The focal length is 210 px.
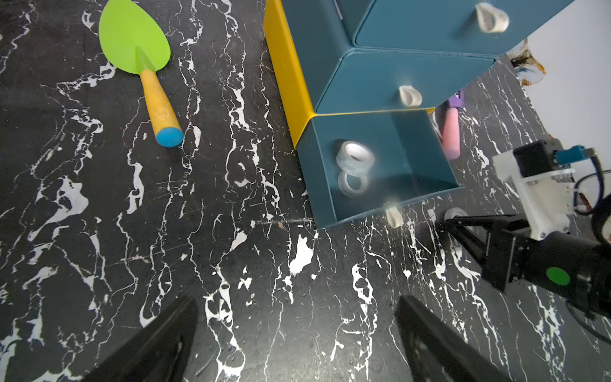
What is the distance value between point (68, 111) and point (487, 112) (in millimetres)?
689

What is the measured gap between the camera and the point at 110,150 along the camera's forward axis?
0.226 metres

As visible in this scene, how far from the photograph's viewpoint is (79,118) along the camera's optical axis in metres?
0.227

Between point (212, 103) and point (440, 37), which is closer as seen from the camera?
point (440, 37)

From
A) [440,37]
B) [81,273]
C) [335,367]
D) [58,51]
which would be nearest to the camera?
[440,37]

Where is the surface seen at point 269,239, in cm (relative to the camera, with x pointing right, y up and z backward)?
(-3.4, -5.6, -24.4)

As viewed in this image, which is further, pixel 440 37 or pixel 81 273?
pixel 81 273

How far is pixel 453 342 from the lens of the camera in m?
0.066

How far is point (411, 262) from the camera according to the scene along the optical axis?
0.287 m

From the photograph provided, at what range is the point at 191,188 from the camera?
0.778 feet

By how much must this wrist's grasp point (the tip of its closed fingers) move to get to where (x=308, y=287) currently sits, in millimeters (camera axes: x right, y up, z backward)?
(11, -55, -144)

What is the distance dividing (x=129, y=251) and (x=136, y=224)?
0.080 ft

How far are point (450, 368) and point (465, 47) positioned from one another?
0.228 meters

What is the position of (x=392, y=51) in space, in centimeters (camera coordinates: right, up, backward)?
(7.2, 9.8, -16.5)

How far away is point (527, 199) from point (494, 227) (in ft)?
0.174

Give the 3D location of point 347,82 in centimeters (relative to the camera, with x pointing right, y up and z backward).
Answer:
(4.3, 8.5, -18.7)

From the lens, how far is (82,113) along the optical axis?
0.229 metres

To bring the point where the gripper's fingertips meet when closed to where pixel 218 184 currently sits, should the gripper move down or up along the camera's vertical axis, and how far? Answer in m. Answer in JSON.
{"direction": "up", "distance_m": 0.052}

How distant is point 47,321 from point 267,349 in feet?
0.606

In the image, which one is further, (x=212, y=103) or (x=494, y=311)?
(x=494, y=311)

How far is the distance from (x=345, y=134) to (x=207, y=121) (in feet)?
0.621

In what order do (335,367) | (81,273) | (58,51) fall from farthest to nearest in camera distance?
(58,51) → (335,367) → (81,273)

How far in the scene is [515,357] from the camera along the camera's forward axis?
0.288 m

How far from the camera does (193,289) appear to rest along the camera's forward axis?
0.208m

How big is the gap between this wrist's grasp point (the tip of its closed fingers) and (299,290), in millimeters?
151

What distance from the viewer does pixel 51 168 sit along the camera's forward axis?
20.7 cm

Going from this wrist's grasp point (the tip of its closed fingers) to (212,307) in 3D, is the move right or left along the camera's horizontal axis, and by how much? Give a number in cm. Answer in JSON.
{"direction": "left", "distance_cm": 8.4}
